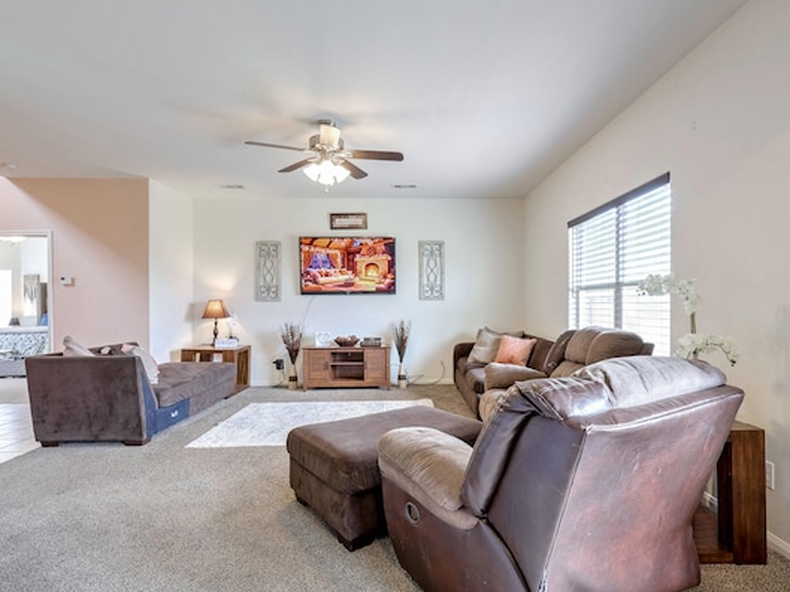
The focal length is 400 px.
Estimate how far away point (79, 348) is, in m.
3.303
